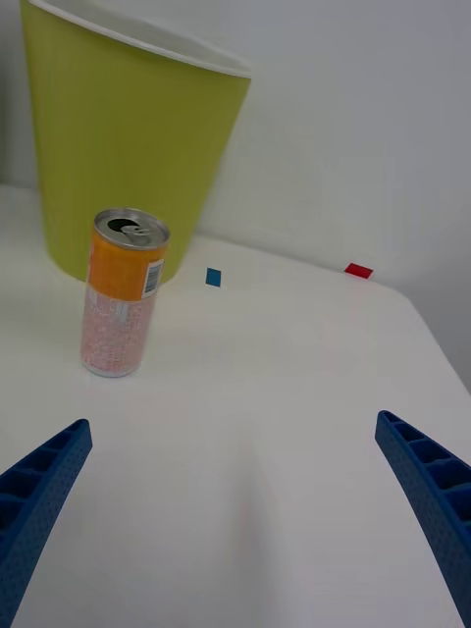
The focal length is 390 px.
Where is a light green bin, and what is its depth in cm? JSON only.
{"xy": [107, 108], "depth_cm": 29.0}
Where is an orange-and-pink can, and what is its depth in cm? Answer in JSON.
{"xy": [127, 258], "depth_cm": 25.1}
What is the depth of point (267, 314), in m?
0.472
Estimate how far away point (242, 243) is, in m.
0.584
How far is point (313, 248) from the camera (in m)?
0.592
